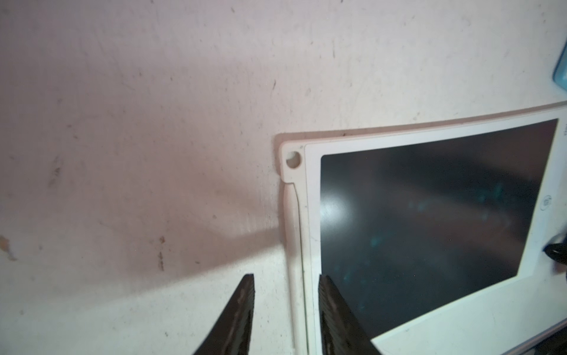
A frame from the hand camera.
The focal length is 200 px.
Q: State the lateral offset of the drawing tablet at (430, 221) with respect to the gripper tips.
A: Probably 10.4 cm to the right.
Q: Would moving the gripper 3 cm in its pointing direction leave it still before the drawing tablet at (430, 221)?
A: yes
